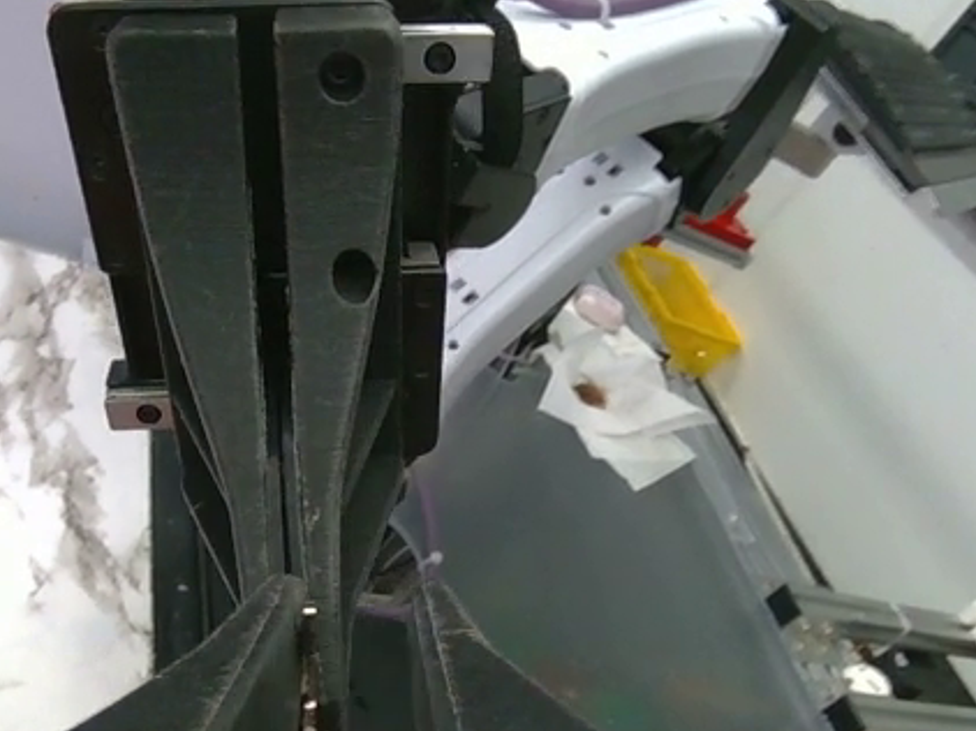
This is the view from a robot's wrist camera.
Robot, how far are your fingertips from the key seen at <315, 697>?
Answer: About 0.018 m.
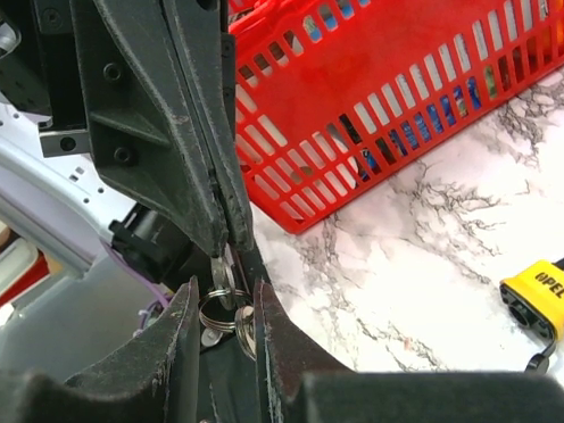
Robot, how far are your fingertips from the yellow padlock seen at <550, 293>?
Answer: About 0.255 m.
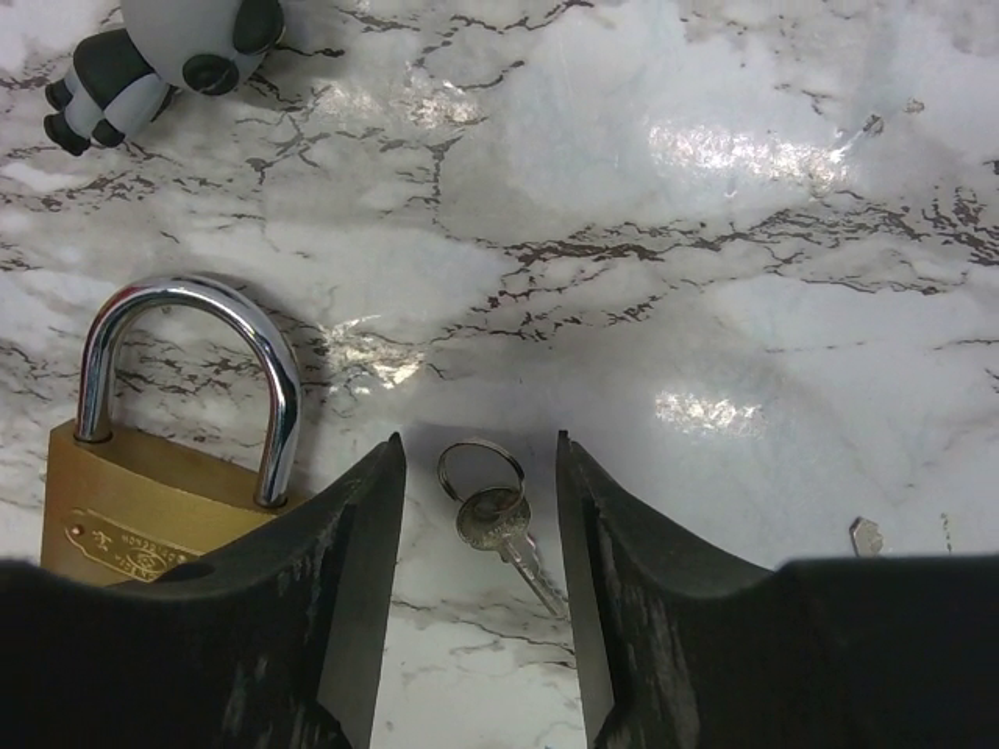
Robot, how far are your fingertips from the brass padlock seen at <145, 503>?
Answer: About 0.084 m.
